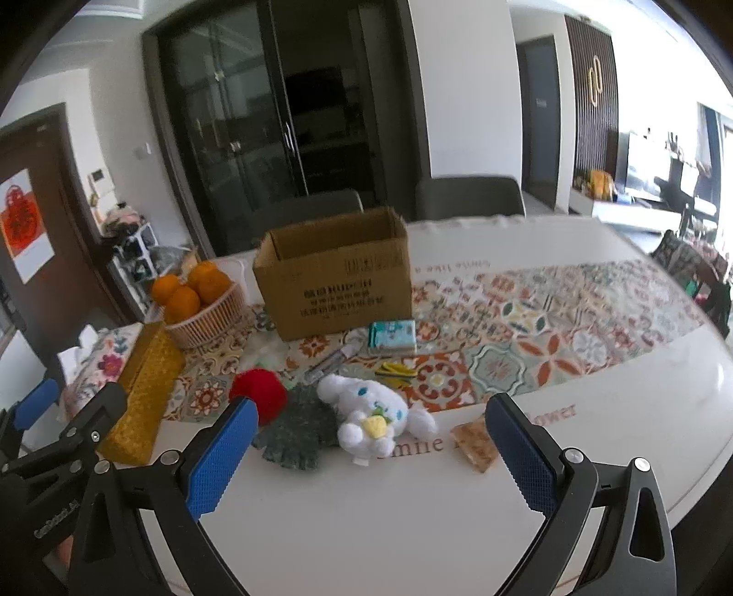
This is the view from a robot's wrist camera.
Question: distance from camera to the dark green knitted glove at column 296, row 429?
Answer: around 31.2 centimeters

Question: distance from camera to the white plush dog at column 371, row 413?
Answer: around 29.1 centimeters

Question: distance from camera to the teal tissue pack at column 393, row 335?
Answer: around 41.6 centimeters

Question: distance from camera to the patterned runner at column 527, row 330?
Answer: around 41.6 centimeters

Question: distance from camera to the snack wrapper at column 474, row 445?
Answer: around 27.9 centimeters

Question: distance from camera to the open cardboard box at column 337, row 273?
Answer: around 39.7 centimeters

